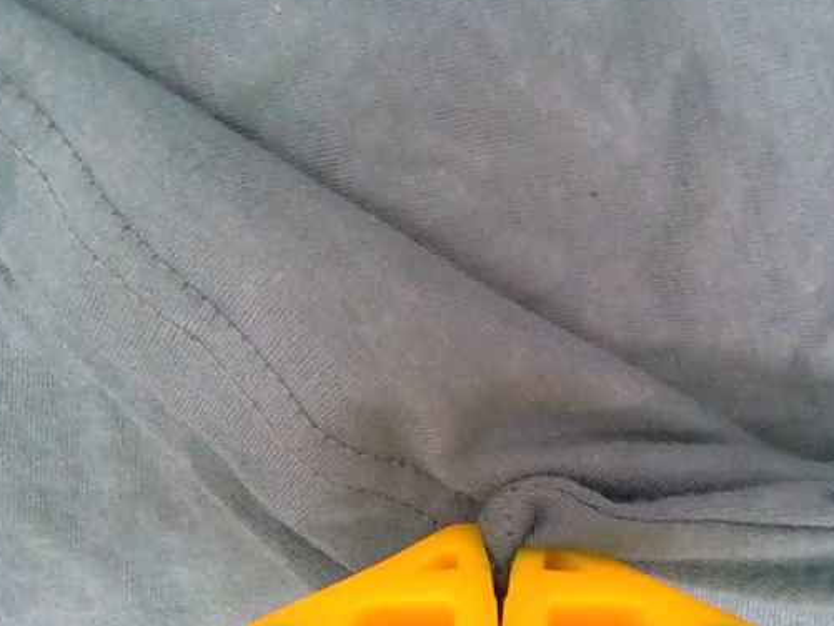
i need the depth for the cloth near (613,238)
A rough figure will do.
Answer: Approx. 4in.
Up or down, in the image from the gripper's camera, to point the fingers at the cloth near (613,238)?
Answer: Up.
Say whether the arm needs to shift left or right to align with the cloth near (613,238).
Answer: Right.
